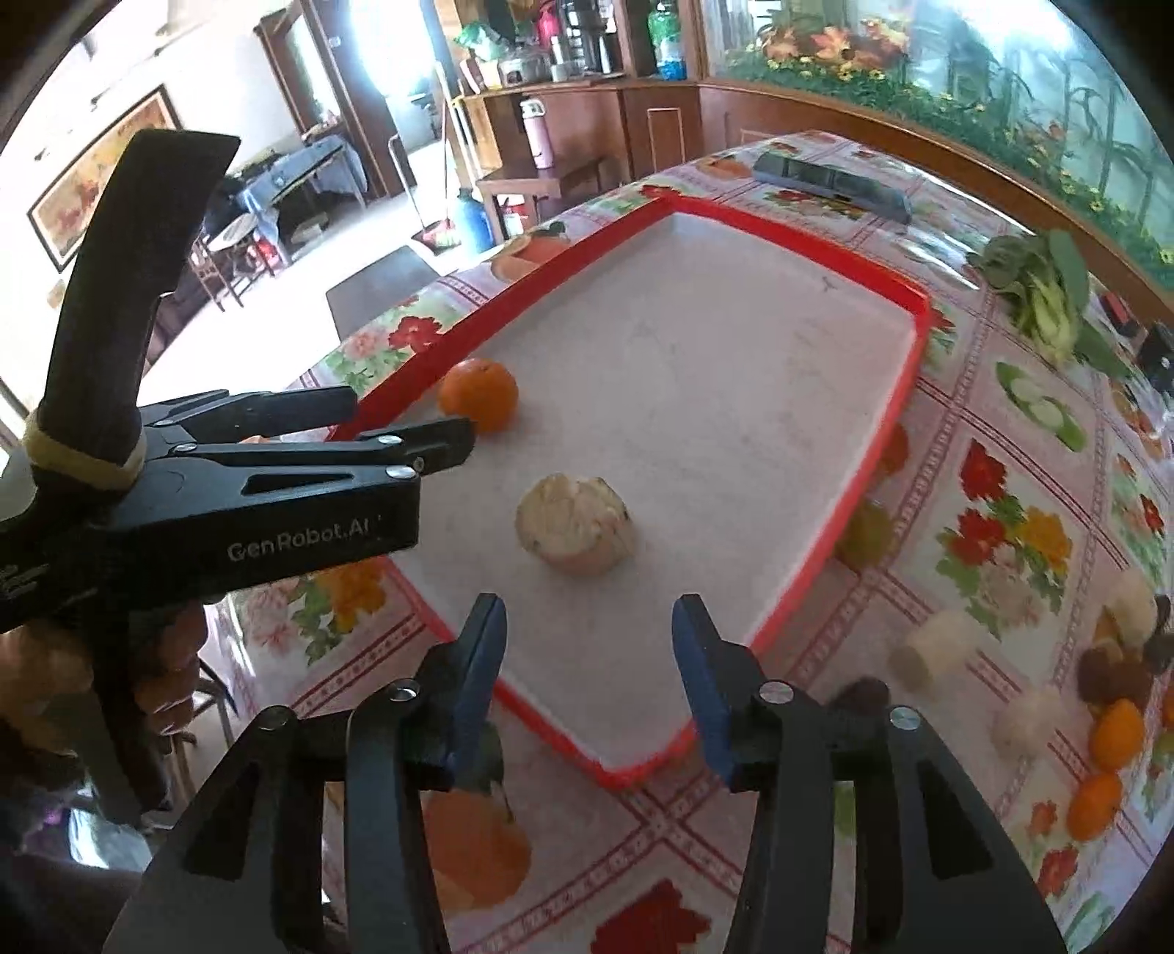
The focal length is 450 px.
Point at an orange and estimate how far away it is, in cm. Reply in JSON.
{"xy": [478, 389], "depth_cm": 19.4}
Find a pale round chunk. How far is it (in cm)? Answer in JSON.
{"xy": [569, 521], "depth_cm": 15.0}
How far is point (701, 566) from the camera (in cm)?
16.4
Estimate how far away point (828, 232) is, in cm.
28.4
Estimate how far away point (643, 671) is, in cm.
14.8
